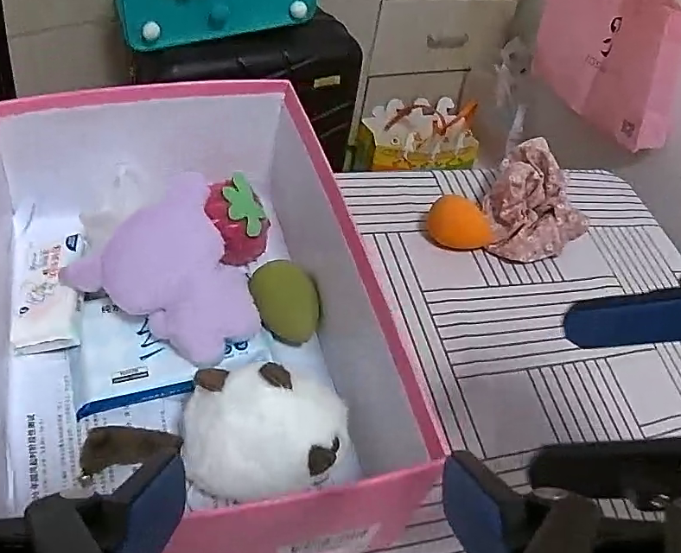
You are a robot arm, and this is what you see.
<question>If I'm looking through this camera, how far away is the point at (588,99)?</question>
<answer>Approximately 107.8 centimetres.</answer>
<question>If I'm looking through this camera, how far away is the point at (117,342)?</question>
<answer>Approximately 36.8 centimetres.</answer>
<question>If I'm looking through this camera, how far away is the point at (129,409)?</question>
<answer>Approximately 35.5 centimetres.</answer>
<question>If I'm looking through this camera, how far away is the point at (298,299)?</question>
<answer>Approximately 39.4 centimetres.</answer>
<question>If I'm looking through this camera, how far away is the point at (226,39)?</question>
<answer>Approximately 91.9 centimetres.</answer>
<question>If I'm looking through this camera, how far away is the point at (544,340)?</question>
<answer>Approximately 45.1 centimetres.</answer>
